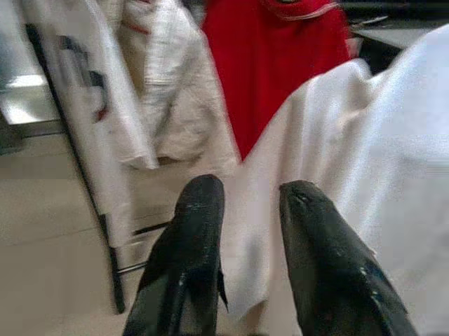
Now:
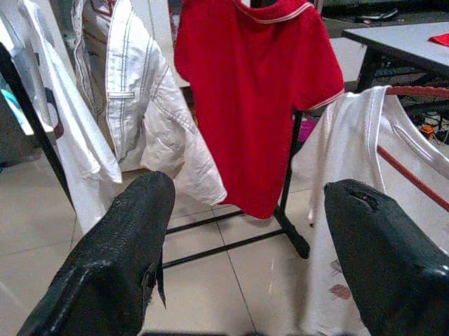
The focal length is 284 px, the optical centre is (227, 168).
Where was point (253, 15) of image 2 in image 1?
[277, 12]
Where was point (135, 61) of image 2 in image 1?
[176, 49]
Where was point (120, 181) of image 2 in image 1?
[154, 167]
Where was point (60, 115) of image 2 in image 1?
[109, 99]
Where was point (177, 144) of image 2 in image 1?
[203, 132]
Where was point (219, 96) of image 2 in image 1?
[236, 88]
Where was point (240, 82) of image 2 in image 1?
[258, 75]
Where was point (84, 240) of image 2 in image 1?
on the gripper
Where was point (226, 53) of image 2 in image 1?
[247, 47]
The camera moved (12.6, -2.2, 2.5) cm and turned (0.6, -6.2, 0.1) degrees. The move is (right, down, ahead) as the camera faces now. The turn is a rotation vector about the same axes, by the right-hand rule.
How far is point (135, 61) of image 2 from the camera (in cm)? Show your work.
Same point in image 1: (176, 49)
Lens distortion: small
Without the rotation = (176, 49) rotated by (-0.6, 6.2, -0.1) degrees = (207, 54)
Disparity in x = 207 - 135 = 72 px
Pixels from centre = 207 - 227 = -20 px
Depth = (focal length * move right - pixels from centre * move ahead) / disparity = (284 * 12.6 - (-20) * 2.5) / 72 = (3578.4 - (-50)) / 72 = 3628.4 / 72 = 50.4 cm
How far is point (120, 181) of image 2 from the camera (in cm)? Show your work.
Same point in image 1: (154, 167)
Lens distortion: small
Without the rotation = (154, 167) rotated by (-0.6, 6.2, -0.1) degrees = (186, 170)
Disparity in x = 186 - 120 = 66 px
Pixels from centre = 186 - 227 = -41 px
Depth = (focal length * move right - pixels from centre * move ahead) / disparity = (284 * 12.6 - (-41) * 2.5) / 66 = (3578.4 - (-102.5)) / 66 = 3680.9 / 66 = 55.8 cm
